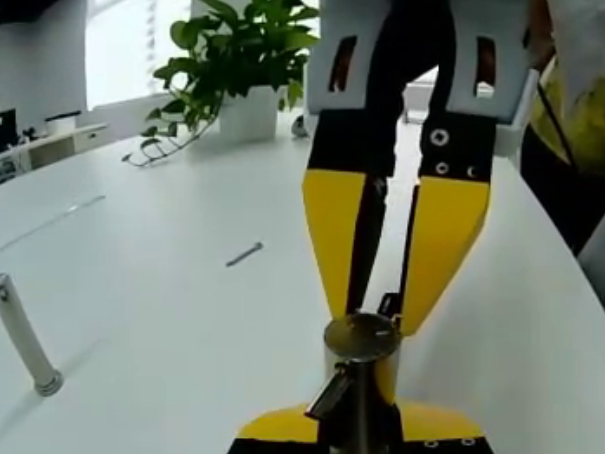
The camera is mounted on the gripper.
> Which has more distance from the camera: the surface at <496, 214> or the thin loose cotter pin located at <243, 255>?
The surface at <496, 214>.
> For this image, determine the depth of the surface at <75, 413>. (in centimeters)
13.1 cm.
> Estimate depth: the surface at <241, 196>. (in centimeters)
42.5 cm.
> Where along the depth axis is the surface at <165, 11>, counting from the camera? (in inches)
106.8 in.
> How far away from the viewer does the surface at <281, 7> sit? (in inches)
27.4 in.
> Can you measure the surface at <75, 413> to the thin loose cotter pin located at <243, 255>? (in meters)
0.172 m.
